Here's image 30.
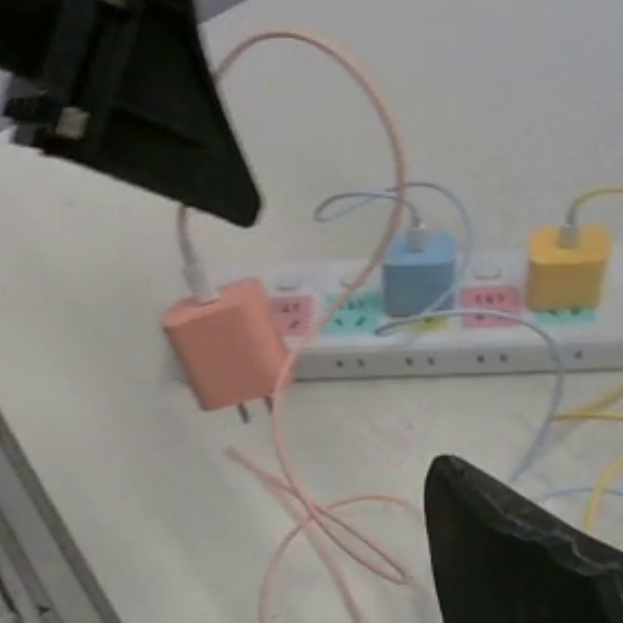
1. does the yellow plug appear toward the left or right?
right
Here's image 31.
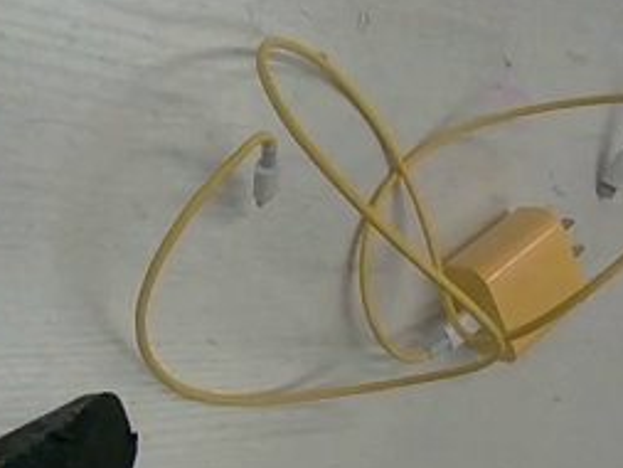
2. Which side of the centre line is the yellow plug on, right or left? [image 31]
right
